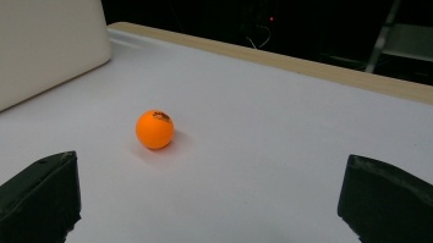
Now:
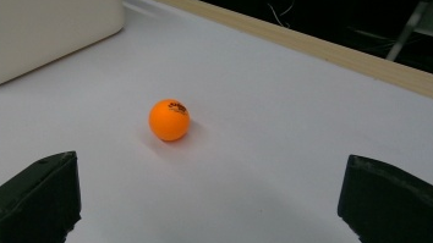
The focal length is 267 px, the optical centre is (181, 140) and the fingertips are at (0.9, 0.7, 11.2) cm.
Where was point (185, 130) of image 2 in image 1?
[170, 137]
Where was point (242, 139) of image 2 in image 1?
[225, 143]
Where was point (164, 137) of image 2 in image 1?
[150, 145]
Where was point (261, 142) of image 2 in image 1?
[242, 145]
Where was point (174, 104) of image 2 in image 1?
[158, 113]
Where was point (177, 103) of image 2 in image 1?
[161, 112]
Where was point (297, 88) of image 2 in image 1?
[274, 97]
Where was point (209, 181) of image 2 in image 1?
[195, 181]
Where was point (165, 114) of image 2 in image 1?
[150, 122]
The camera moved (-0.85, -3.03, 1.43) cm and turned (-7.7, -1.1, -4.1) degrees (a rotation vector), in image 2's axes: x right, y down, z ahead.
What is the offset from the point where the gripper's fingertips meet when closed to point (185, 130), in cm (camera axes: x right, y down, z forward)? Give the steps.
Same point in image 1: (170, 137)
Lens distortion: small
With the camera's turn undone = (170, 137) rotated by (7.7, 1.1, 4.1) degrees = (177, 100)
Disparity in y = 100 - 130 = -30 px
Pixels from centre = 100 - 140 = -40 px
Depth = (focal length * move down - pixels from centre * move ahead) / disparity = (267 * (-3.03) - (-40) * 1.43) / (-30) = (-809.01 - (-57.2)) / (-30) = -751.81 / (-30) = 25.1 cm
Right of the camera = (x - centre x) * depth / focal length = (185 - 181) * 25.1 / 267 = 0.4 cm
Down from the camera = (y - centre y) * depth / focal length = (130 - 140) * 25.1 / 267 = -0.9 cm
From the fingertips = (right, down, depth) - fingertips = (0.4, -0.9, 25.1) - (0.9, 0.7, 11.2) = (-0.5, -1.6, 13.9) cm
Between the fingers? no
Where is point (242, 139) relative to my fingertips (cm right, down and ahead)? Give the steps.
Same point in image 1: (225, 143)
Lens distortion: small
With the camera's turn undone = (225, 143) rotated by (7.7, 1.1, 4.1) degrees = (232, 110)
Disparity in y = 110 - 139 = -29 px
Pixels from centre = 110 - 140 = -30 px
Depth = (focal length * move down - pixels from centre * move ahead) / disparity = (267 * (-3.03) - (-30) * 1.43) / (-29) = (-809.01 - (-42.9)) / (-29) = -766.11 / (-29) = 26.4 cm
Right of the camera = (x - centre x) * depth / focal length = (242 - 181) * 26.4 / 267 = 6.0 cm
Down from the camera = (y - centre y) * depth / focal length = (139 - 140) * 26.4 / 267 = -0.1 cm
From the fingertips = (right, down, depth) - fingertips = (6.0, -0.1, 26.4) - (0.9, 0.7, 11.2) = (5.1, -0.8, 15.2) cm
Between the fingers? no
